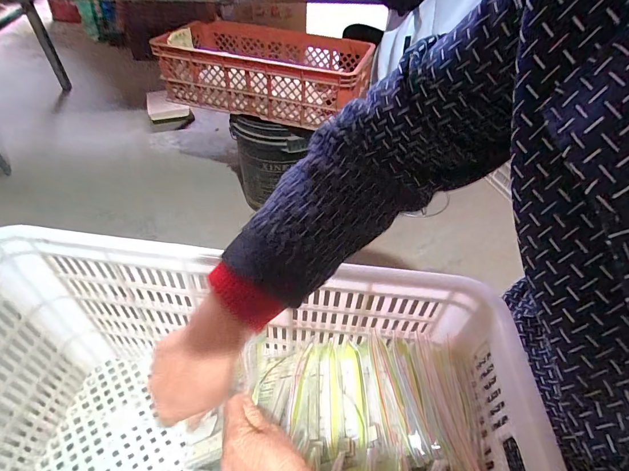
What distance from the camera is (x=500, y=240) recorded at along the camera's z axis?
45.66 inches

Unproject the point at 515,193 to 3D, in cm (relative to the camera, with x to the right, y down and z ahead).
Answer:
(12.3, -2.6, 20.5)

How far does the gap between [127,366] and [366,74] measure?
976mm

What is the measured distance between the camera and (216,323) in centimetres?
28.1

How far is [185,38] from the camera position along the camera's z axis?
112.5 cm

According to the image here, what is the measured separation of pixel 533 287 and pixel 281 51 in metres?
1.248

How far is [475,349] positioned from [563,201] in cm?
26.0

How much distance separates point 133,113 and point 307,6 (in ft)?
3.726

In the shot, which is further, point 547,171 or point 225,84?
point 225,84

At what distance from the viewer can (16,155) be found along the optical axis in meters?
1.469

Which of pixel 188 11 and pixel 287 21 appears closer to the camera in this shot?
pixel 188 11

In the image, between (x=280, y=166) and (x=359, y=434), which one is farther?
(x=280, y=166)

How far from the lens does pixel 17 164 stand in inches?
58.07

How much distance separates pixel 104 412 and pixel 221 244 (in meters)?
0.792

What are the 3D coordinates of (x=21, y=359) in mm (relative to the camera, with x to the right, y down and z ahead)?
(-395, 167, 453)

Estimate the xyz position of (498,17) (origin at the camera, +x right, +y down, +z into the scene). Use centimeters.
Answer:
(11.6, -13.8, 21.2)

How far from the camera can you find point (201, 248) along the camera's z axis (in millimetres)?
394

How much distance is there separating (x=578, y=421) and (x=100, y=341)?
64.8 centimetres

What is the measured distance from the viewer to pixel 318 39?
3.791 ft

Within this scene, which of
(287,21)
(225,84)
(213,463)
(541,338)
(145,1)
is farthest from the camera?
(287,21)

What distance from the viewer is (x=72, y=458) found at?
1.630ft

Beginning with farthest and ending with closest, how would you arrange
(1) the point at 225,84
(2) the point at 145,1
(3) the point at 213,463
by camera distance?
(2) the point at 145,1
(1) the point at 225,84
(3) the point at 213,463

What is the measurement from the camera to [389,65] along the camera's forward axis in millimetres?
1145
